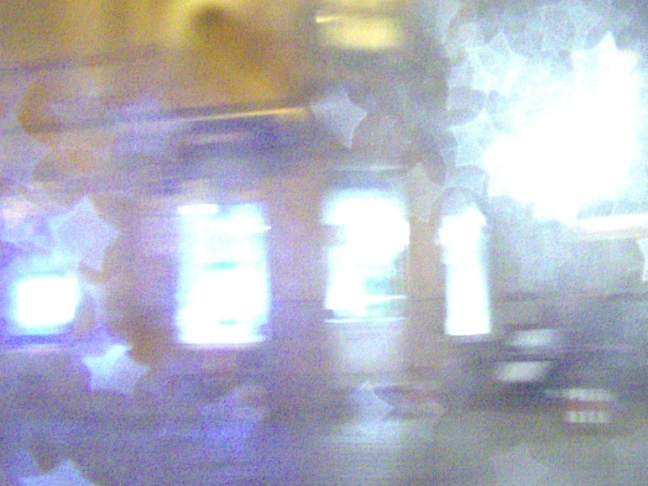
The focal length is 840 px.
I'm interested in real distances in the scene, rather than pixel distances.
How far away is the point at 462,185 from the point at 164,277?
17.3ft

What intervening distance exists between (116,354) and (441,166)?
580 centimetres

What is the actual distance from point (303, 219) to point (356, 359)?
2.22 m

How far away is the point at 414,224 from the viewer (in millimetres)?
12751

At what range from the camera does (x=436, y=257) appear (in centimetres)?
1291

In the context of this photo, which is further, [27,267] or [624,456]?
[27,267]

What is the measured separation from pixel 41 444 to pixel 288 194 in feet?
15.4

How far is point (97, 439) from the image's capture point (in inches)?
438

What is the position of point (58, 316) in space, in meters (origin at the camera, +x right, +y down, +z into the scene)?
(-4.18, 1.17, 13.80)

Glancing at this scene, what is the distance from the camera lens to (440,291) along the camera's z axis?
1285 cm

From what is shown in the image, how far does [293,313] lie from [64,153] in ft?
15.3

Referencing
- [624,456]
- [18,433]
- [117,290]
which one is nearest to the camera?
[624,456]

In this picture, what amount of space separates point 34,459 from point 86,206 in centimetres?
494

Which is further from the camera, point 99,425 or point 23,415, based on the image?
point 23,415

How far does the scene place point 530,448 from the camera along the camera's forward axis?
8.86m

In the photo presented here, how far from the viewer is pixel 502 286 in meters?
15.1

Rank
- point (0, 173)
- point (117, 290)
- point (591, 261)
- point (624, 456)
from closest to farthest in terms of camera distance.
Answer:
1. point (624, 456)
2. point (117, 290)
3. point (0, 173)
4. point (591, 261)

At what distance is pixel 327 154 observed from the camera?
1256 cm

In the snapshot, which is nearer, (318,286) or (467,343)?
(318,286)

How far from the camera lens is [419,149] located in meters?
12.9

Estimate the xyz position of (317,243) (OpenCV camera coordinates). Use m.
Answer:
(-0.07, 0.02, 12.44)

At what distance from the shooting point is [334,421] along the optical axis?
11.6 metres

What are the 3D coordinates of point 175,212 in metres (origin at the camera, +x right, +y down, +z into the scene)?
(-1.78, -0.34, 10.56)
